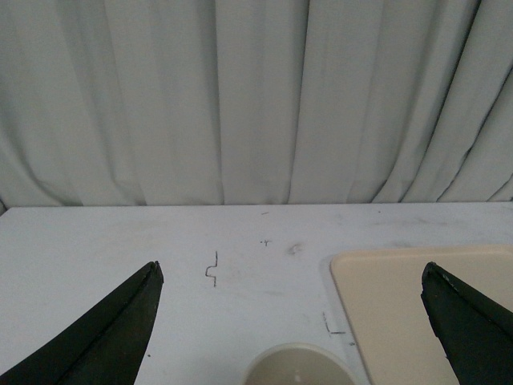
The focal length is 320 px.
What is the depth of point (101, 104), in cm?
46.4
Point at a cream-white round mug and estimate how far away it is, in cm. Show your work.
Location: (317, 365)
Edge pixels: (251, 363), (344, 363)
Span in the image = 344 − 251 = 93 px
Real span ≈ 8.3 cm
Distance = focal length × real span ÷ span in the image = 320 × 8.3 ÷ 93 = 28.6 cm
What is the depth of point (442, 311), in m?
0.09
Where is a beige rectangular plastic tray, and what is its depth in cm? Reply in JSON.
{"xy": [378, 281], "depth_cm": 43.6}
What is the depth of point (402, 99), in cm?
48.2
